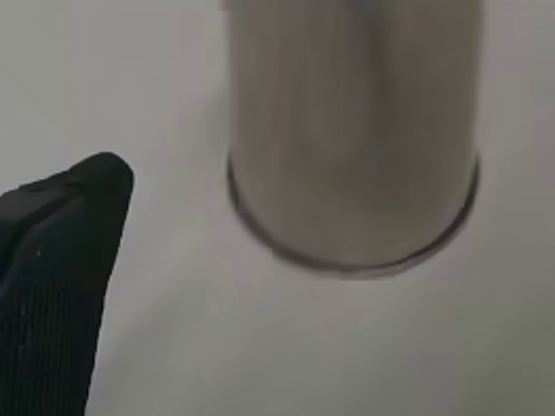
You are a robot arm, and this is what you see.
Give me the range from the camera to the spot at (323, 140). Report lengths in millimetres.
roughly 160 millimetres
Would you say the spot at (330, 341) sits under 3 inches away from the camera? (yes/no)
no
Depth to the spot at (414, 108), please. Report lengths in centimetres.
roughly 15.5 centimetres
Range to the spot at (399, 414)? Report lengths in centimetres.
roughly 16.5 centimetres
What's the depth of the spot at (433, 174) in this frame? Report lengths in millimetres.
roughly 171 millimetres
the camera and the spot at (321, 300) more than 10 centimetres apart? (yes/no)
yes
